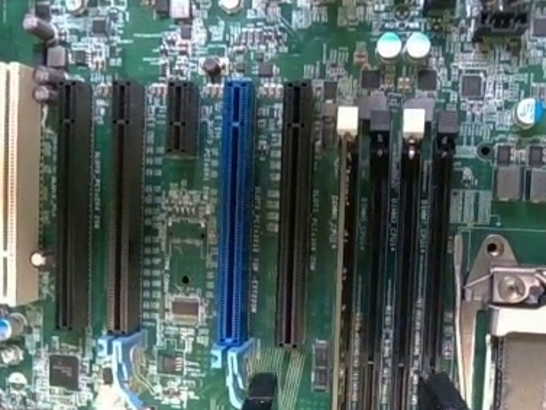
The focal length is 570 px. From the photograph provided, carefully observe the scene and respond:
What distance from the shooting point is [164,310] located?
8.18 inches

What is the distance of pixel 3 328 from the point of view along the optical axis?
0.21 meters

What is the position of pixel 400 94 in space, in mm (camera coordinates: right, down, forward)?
(43, -37, 191)

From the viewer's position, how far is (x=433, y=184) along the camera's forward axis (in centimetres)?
18.6

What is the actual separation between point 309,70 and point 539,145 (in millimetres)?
80

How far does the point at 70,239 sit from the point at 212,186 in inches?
2.14

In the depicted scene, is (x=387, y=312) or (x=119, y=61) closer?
(x=387, y=312)

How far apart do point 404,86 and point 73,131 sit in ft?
0.38

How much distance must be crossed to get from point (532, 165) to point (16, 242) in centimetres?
17.8

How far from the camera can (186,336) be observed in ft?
0.68

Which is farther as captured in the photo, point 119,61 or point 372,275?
point 119,61

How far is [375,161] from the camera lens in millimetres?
186

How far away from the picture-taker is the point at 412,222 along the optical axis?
187mm

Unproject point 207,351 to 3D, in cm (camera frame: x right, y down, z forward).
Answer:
(-2.3, 5.3, 20.5)

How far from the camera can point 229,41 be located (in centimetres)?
20.3

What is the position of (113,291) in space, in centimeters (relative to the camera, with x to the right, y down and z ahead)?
(-5.6, 3.1, 20.2)

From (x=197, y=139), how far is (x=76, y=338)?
0.09 m

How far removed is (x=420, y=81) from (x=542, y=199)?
0.180ft

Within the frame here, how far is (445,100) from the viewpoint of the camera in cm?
18.8

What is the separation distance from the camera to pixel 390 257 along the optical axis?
189mm
